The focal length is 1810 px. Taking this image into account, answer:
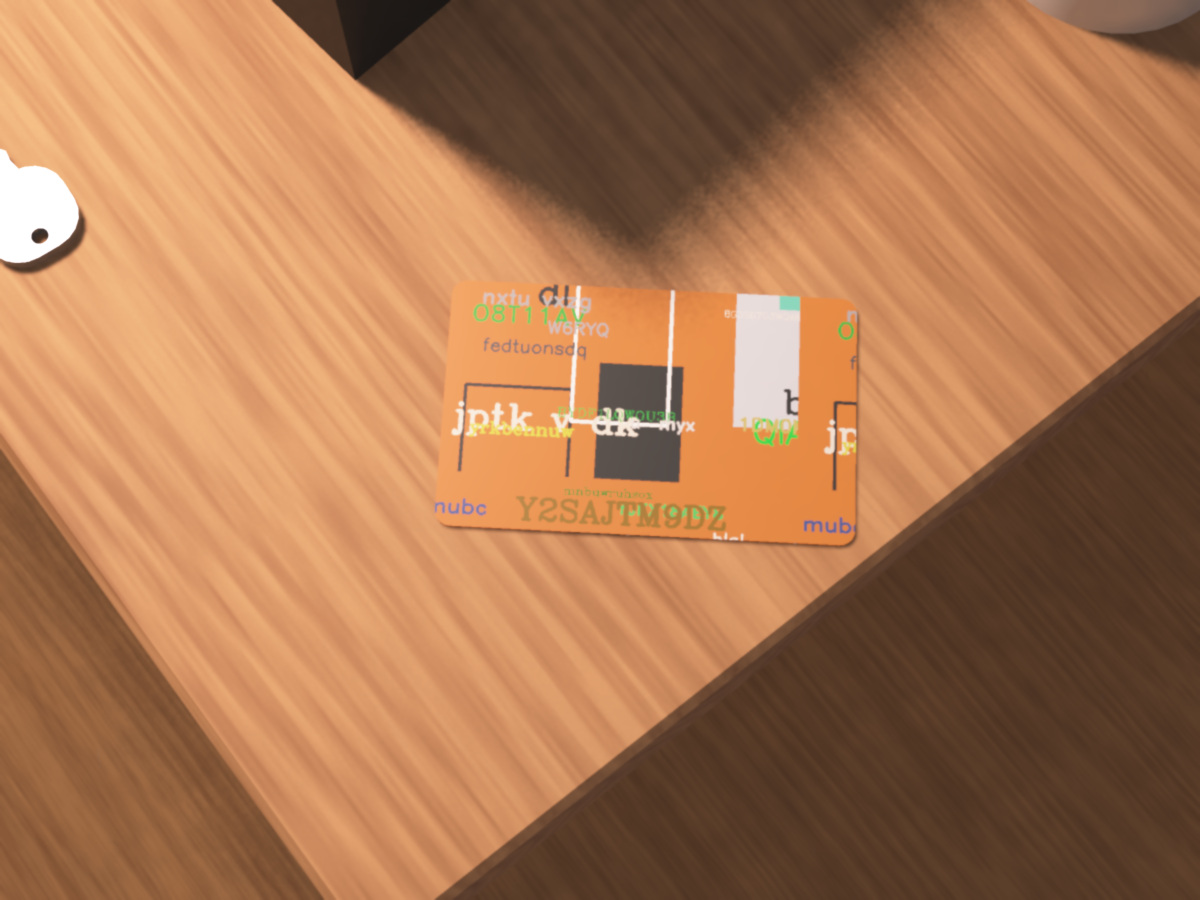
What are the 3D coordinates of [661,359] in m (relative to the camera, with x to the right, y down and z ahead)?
(0.013, -0.019, 0.379)

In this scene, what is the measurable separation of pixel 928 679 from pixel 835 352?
29.20 inches

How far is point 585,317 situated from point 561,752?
0.300 feet

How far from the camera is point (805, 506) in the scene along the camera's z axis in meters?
0.370

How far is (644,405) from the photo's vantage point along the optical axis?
0.376 m

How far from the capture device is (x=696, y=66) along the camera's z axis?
1.315ft

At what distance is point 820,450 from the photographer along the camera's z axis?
37.4cm

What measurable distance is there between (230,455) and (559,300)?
0.076 m

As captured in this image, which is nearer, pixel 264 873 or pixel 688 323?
pixel 688 323

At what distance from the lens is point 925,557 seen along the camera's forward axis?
3.646 ft

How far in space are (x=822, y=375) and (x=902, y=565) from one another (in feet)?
2.459

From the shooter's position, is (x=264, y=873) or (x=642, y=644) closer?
(x=642, y=644)

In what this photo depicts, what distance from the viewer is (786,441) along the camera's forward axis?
374 millimetres

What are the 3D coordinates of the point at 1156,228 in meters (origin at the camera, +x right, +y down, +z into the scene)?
(0.120, -0.048, 0.390)

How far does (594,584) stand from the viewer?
0.366 m

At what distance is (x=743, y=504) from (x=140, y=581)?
12.3cm

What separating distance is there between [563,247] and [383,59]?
6.0 centimetres

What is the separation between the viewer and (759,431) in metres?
0.375

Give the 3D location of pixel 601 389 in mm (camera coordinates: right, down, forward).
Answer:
(0, -13, 377)

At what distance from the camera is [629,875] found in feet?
3.456
